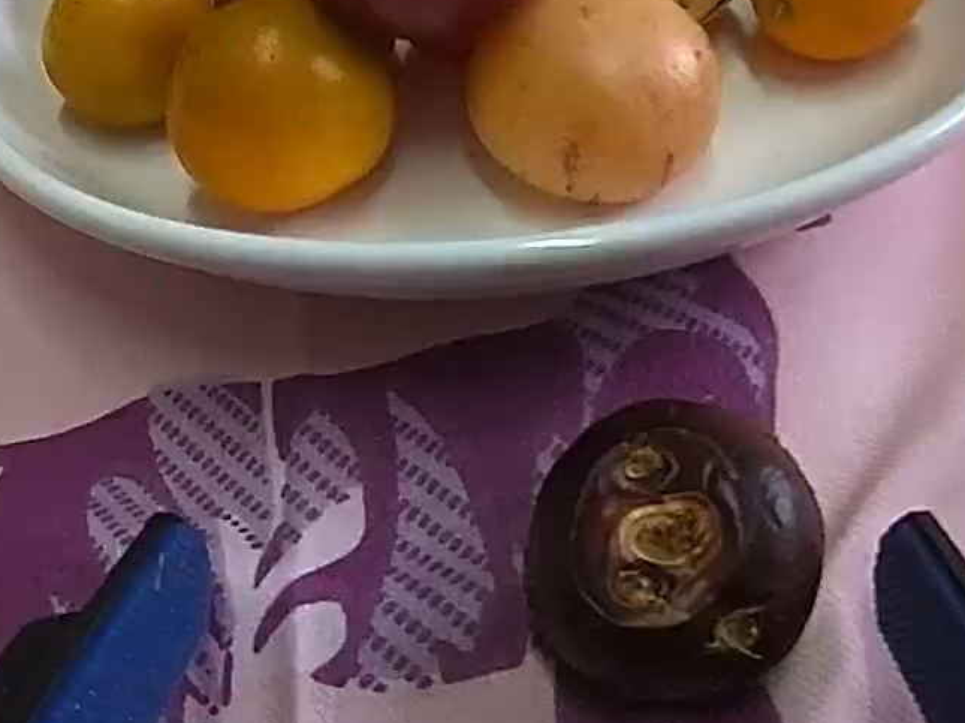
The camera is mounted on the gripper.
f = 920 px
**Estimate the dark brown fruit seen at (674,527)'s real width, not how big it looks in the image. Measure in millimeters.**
37 millimeters

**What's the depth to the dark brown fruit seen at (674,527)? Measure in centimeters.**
10.9 centimeters

